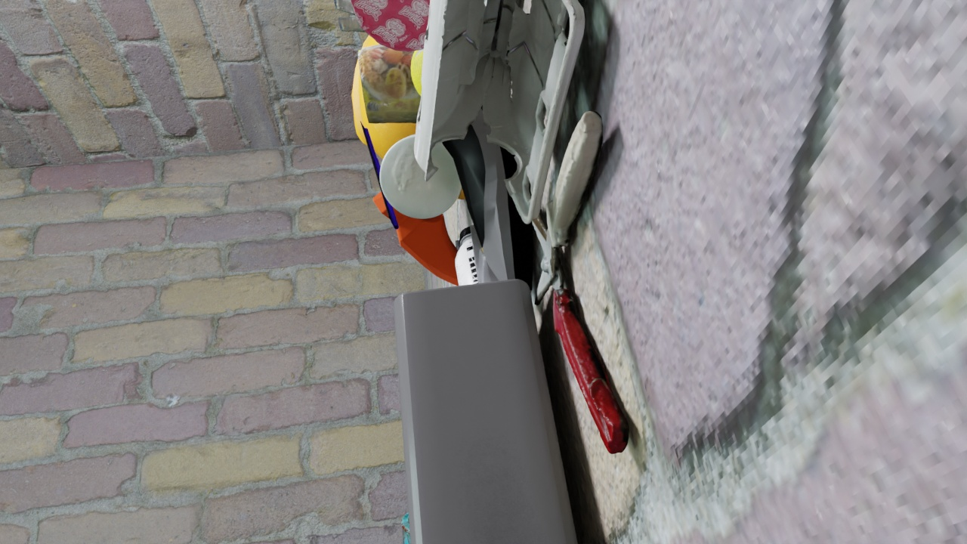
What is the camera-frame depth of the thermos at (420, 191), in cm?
64.2
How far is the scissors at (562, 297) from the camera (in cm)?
35.0
